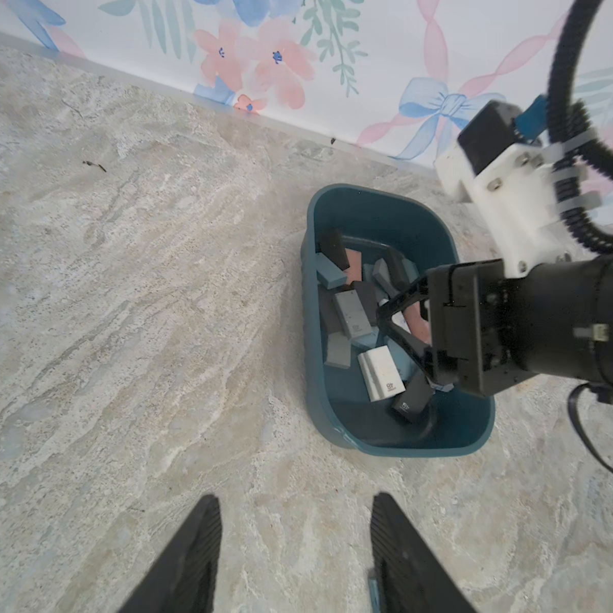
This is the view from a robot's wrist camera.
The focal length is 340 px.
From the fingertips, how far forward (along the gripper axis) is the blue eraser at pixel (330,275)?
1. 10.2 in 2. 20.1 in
1
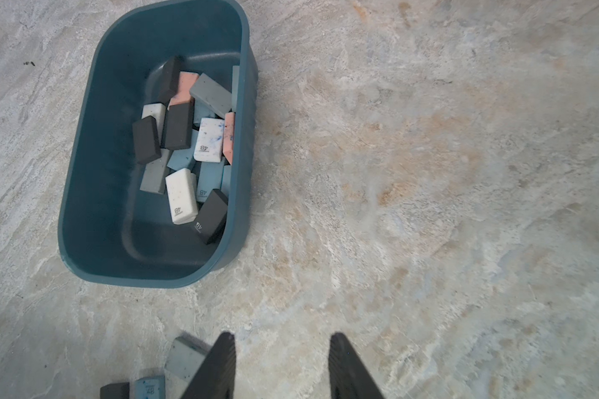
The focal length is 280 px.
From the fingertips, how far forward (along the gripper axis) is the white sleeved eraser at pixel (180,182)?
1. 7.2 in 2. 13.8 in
1
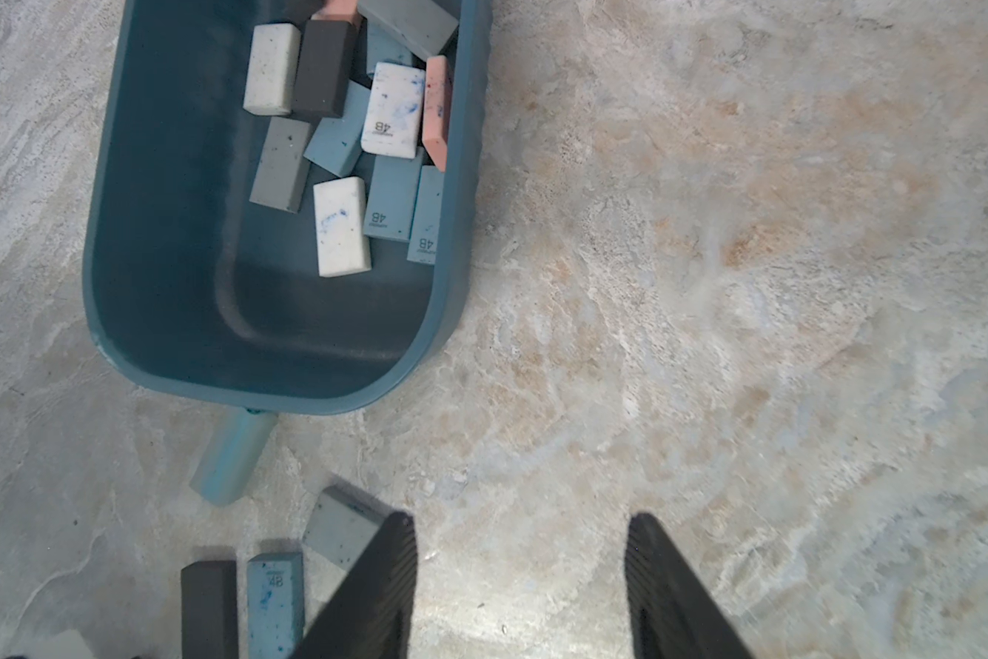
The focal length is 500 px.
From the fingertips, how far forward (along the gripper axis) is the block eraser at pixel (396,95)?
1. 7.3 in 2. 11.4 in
1
